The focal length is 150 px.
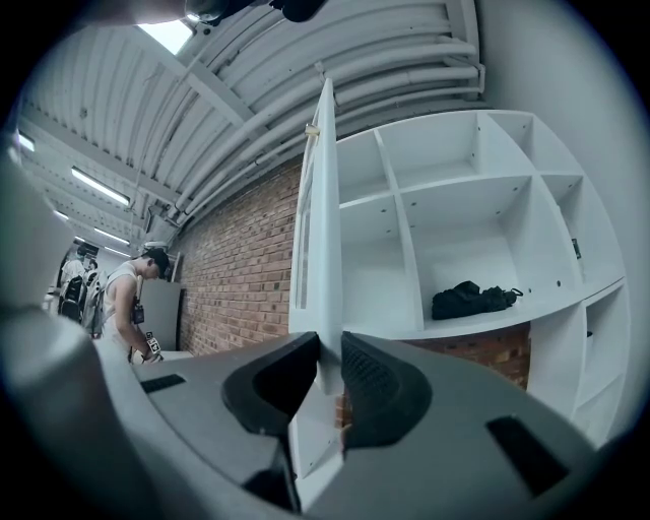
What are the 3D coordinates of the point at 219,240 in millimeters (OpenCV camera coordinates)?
(-1076, -185, 1347)

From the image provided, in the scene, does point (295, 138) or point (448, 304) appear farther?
point (295, 138)

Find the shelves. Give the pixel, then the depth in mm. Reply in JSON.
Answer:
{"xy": [457, 204], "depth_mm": 343}

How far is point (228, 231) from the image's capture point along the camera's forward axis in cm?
131.6

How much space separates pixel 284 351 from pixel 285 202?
42.65 inches

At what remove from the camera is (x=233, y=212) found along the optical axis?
138.8 centimetres

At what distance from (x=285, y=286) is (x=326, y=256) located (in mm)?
734

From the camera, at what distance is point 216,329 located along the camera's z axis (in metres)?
0.997

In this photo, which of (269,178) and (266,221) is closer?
(266,221)

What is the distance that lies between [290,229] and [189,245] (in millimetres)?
2125

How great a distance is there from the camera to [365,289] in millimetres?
533

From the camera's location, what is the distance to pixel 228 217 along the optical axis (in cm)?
140.4

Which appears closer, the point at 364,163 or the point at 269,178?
the point at 364,163

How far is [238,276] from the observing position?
1026 millimetres

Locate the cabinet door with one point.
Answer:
[315,204]

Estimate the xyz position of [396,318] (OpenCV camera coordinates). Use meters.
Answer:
(0.224, 0.195, 0.458)

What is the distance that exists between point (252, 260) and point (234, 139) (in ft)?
3.252

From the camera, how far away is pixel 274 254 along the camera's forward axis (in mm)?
913

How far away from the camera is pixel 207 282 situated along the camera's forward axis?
1244 mm
